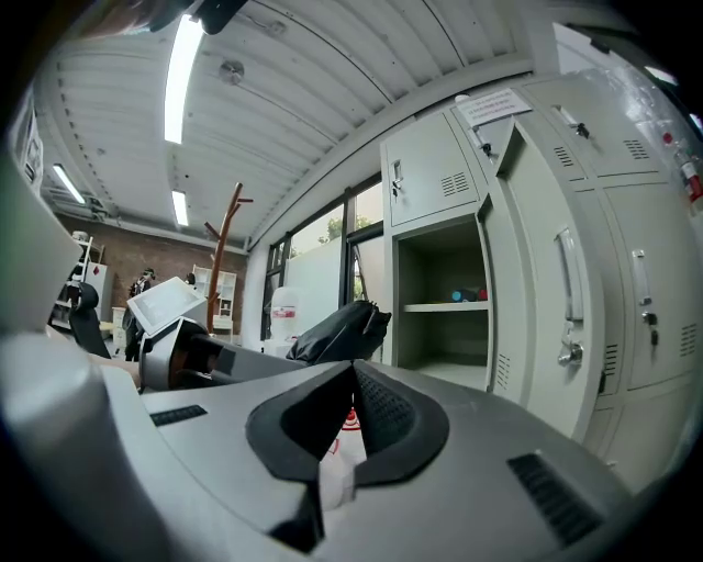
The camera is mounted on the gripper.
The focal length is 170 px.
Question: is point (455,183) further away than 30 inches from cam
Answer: no

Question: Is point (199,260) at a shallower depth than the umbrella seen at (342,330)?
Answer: no

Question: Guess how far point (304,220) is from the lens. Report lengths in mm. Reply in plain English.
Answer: From where the picture was taken, point (304,220) is about 2671 millimetres away.

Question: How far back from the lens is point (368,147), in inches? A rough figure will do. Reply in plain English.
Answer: The depth of point (368,147) is 54 inches.

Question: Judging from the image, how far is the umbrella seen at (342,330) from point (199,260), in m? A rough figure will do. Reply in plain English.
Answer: The umbrella seen at (342,330) and point (199,260) are 4.88 metres apart.

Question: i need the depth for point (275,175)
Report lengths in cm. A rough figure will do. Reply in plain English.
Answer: Along the camera's viewing axis, point (275,175) is 196 centimetres out.

